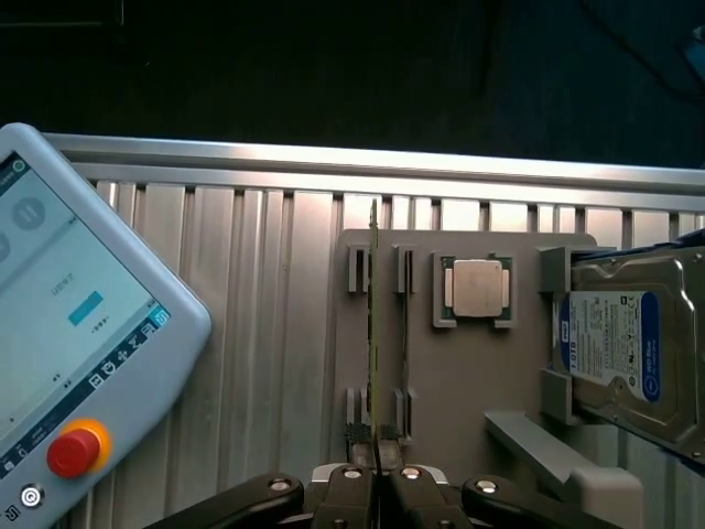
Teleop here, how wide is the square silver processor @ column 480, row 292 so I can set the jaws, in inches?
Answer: approximately 1.7 inches
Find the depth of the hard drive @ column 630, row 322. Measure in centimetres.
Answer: approximately 24.7 centimetres
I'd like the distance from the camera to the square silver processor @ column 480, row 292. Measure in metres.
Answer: approximately 0.328 metres
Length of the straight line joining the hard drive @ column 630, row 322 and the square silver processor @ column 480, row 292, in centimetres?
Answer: approximately 10.3 centimetres
